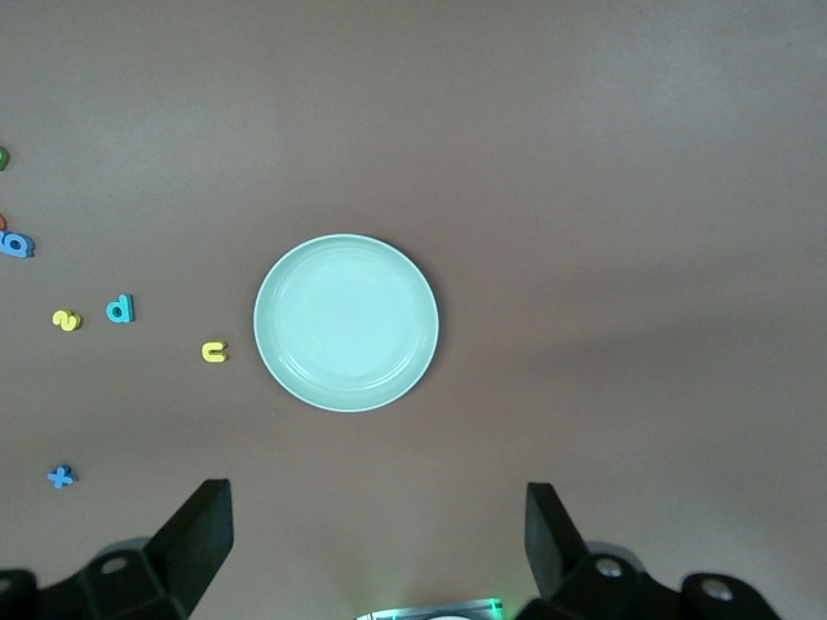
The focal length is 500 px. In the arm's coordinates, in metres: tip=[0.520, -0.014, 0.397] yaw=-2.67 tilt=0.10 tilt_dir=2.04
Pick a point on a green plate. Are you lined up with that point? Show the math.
Green plate: pixel (345, 323)
Going straight down, the gripper lands at: (403, 290)
Error right in the image ≈ -0.065 m
Error up in the image ≈ -0.037 m
Image right, in the arm's axes = (cos(yaw), sin(yaw)) = (cos(-2.67), sin(-2.67)) = (-0.891, -0.454)
Image up, in the arm's axes = (-sin(yaw), cos(yaw)) = (0.454, -0.891)
Move = error right × image right + error up × image up = -0.065 × (-0.891, -0.454) + (-0.037) × (0.454, -0.891) = (0.041, 0.062) m
New position = tip + move = (0.520, -0.014) + (0.041, 0.062) = (0.561, 0.048) m
Length of the move = √(0.041² + 0.062²) = 0.074 m
Lined up (within 0.02 m)? 0.074 ≥ 0.02, so no
